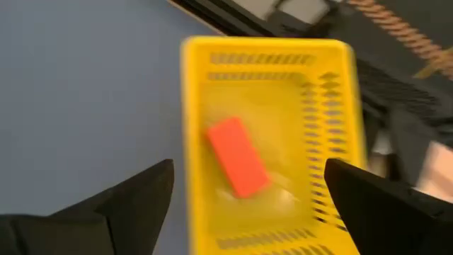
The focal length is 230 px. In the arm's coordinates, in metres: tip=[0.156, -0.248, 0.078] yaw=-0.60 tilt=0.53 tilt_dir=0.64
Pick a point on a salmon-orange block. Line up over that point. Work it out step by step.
Salmon-orange block: at (237, 158)
Where the gripper would land: (227, 165)
Gap right in the picture ≈ 0.007 m
Gap up in the picture ≈ 0.005 m
Picture right, in the arm's axes = (cos(yaw), sin(yaw)) = (cos(-0.60), sin(-0.60)) = (0.825, -0.565)
Picture up, in the arm's axes = (-sin(yaw), cos(yaw)) = (0.565, 0.825)
Move = gap right * picture right + gap up * picture up = 0.007 * (0.825, -0.565) + 0.005 * (0.565, 0.825) = (0.009, 0.000) m
Target = tip + move = (0.156, -0.248) + (0.009, 0.000) = (0.165, -0.248) m
Distance to move = sqrt(0.009^2 + 0.000^2) = 0.009 m
Already lined up (within 0.02 m)? 0.009 < 0.02, so yes
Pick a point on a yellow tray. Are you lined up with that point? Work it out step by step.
Yellow tray: at (333, 142)
Where the gripper would land: (227, 165)
Gap right in the picture ≈ 0.083 m
Gap up in the picture ≈ 0.018 m
Picture right, in the arm's axes = (cos(yaw), sin(yaw)) = (cos(-0.60), sin(-0.60)) = (0.825, -0.565)
Picture up, in the arm's axes = (-sin(yaw), cos(yaw)) = (0.565, 0.825)
Move = gap right * picture right + gap up * picture up = 0.083 * (0.825, -0.565) + 0.018 * (0.565, 0.825) = (0.079, -0.032) m
Target = tip + move = (0.156, -0.248) + (0.079, -0.032) = (0.235, -0.280) m
Distance to move = sqrt(0.079^2 + (-0.032)^2) = 0.085 m
Lined up (within 0.02 m)? 0.085 >= 0.02, so no
